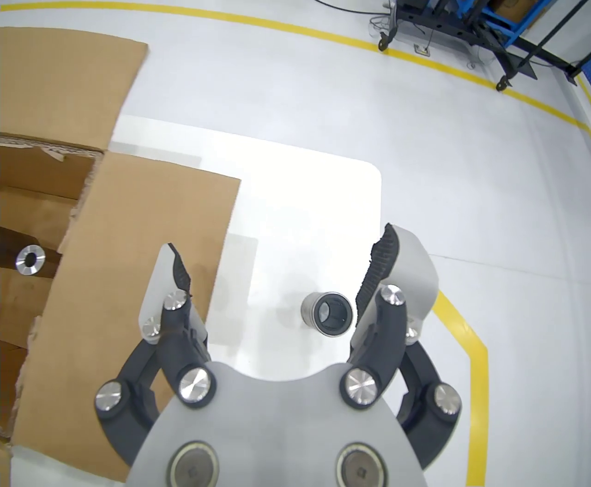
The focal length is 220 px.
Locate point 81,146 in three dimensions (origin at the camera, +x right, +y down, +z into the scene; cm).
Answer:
(-17.9, -7.7, 18.1)

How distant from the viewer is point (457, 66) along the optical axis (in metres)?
1.515

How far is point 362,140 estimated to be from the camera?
118.3 centimetres

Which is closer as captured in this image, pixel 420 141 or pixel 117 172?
pixel 117 172

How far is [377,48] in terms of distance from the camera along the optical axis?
141.7 cm

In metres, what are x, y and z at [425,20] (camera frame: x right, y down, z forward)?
(0.904, -1.402, 1.285)

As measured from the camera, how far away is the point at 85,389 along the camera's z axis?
0.136 m

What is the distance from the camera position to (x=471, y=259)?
1.028m

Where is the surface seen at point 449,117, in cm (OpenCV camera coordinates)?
(104.7, -75.3, 133.4)

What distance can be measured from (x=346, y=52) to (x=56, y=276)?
5.961 feet

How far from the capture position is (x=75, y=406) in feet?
0.436

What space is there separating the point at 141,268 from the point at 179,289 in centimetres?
9.0

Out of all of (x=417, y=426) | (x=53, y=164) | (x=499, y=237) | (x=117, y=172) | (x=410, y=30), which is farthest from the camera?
(x=410, y=30)

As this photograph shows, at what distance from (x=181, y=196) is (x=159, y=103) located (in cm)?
125.1

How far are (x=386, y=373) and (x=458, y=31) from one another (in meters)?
2.177

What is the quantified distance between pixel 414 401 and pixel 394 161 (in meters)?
1.310

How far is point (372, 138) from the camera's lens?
3.931 ft

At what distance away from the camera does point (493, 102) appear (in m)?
1.450

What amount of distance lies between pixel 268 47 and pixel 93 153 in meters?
1.551

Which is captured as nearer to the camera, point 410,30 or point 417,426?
point 417,426

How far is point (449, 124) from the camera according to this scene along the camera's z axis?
51.79 inches

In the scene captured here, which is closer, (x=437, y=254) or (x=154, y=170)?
(x=154, y=170)

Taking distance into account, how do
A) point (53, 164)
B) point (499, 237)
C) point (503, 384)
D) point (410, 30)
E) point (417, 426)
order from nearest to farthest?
1. point (417, 426)
2. point (53, 164)
3. point (503, 384)
4. point (499, 237)
5. point (410, 30)
